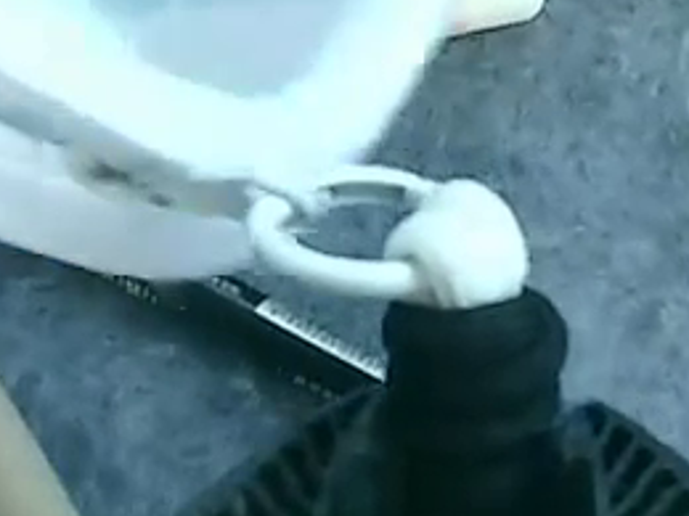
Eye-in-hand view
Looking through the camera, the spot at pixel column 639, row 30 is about 22.3 cm away.
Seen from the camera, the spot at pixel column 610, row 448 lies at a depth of 11.7 cm.
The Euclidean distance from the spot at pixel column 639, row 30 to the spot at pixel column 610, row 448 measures 12.7 cm.
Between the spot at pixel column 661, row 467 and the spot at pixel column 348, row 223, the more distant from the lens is the spot at pixel column 348, row 223.
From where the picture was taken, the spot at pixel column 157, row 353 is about 21.4 cm away.
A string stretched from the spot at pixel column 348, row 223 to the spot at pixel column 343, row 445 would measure 10.0 cm.
